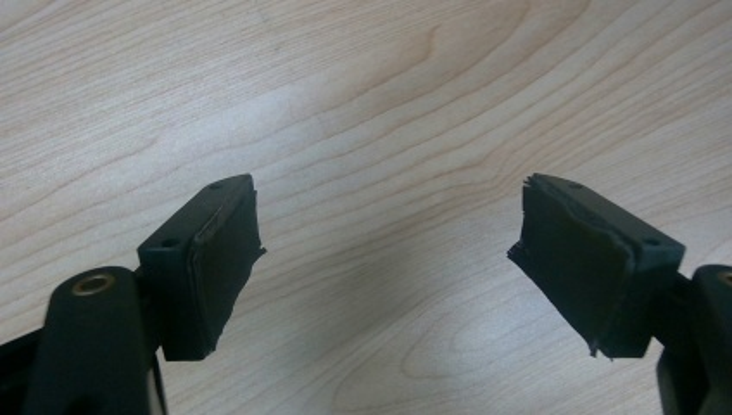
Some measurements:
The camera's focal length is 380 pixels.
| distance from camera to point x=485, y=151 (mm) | 163 |
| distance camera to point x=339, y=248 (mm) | 155 |
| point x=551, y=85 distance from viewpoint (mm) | 169 |
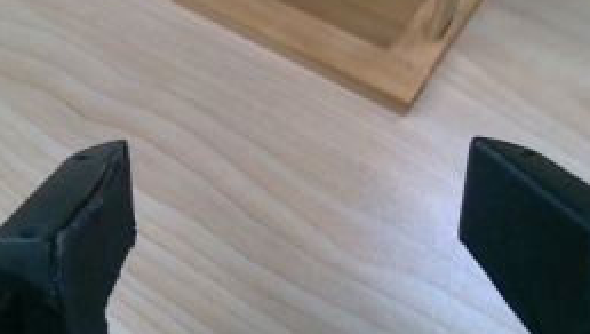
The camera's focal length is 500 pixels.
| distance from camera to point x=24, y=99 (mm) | 220 |
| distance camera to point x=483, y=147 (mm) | 99 |
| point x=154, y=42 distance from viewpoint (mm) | 236 |
